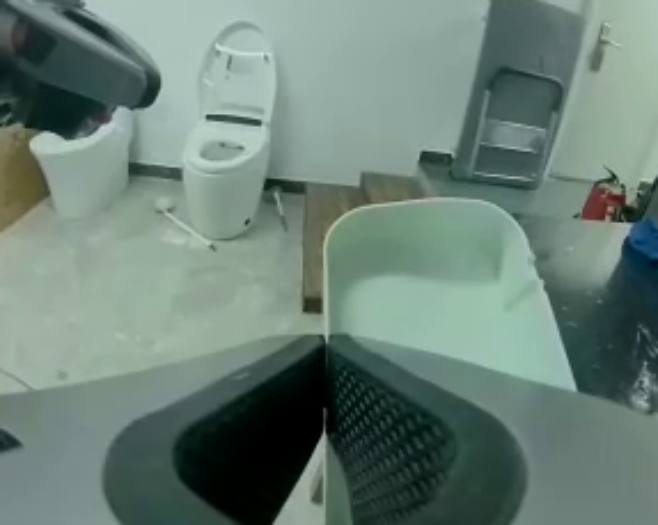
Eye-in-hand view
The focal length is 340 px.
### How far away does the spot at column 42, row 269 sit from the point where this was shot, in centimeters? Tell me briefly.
The spot at column 42, row 269 sits 130.4cm from the camera.

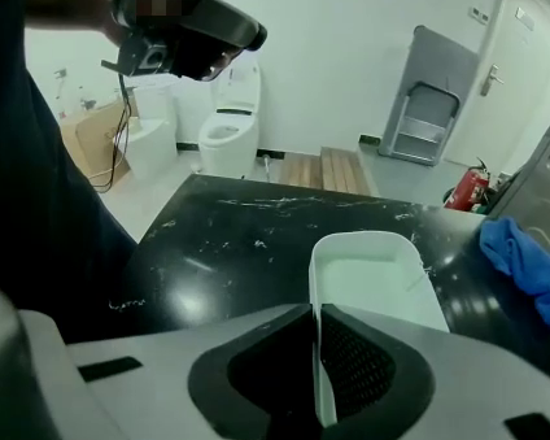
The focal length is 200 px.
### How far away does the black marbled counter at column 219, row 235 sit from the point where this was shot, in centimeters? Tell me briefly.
The black marbled counter at column 219, row 235 sits 16.0cm from the camera.

